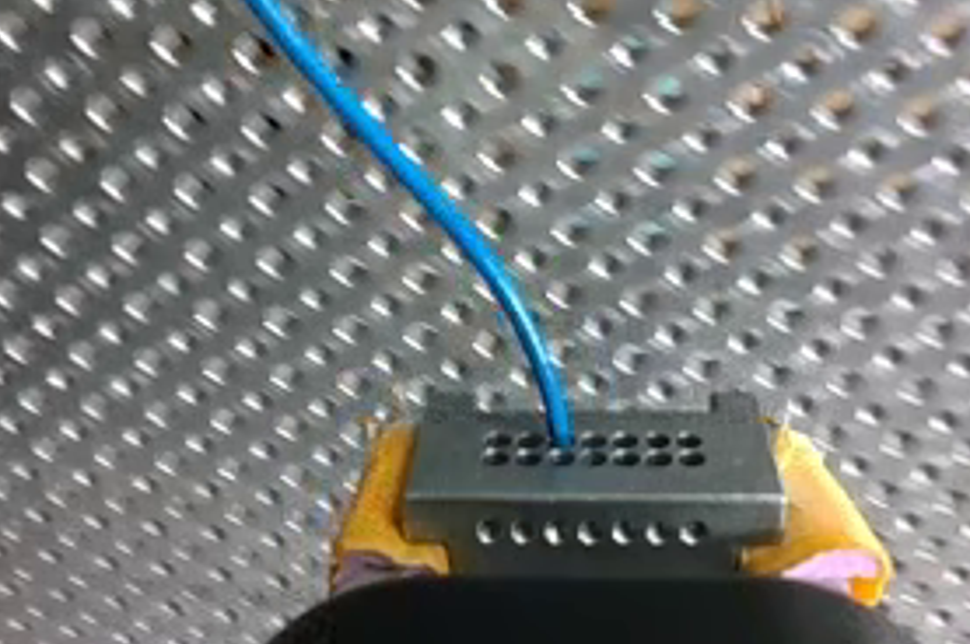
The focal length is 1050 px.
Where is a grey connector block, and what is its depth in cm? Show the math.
Position in the image: (642, 502)
Edge pixels: (407, 484), (779, 484)
Apparent size = 779 - 407 = 372 px
True size ≈ 4.0 cm
Distance from the camera = focal length * true size / apparent size = 1050 * 4.0 / 372 = 11.3 cm
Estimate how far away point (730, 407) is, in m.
0.13
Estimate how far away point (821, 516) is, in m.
0.12
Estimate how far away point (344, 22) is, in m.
0.25
